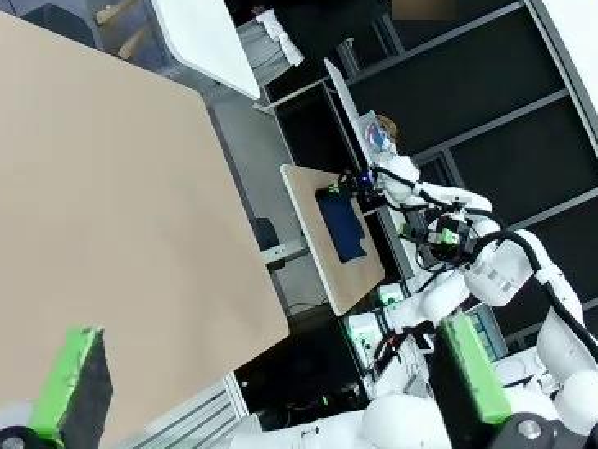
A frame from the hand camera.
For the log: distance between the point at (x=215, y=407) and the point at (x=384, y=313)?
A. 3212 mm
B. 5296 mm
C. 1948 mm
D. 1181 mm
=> D. 1181 mm
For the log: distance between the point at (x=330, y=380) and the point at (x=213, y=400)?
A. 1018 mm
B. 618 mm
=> A. 1018 mm
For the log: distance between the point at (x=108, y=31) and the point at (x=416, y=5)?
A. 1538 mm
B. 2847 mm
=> B. 2847 mm
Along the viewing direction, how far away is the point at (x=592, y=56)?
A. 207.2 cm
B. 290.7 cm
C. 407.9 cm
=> C. 407.9 cm
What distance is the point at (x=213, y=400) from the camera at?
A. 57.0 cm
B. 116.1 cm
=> B. 116.1 cm
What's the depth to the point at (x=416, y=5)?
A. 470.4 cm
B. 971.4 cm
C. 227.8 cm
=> A. 470.4 cm
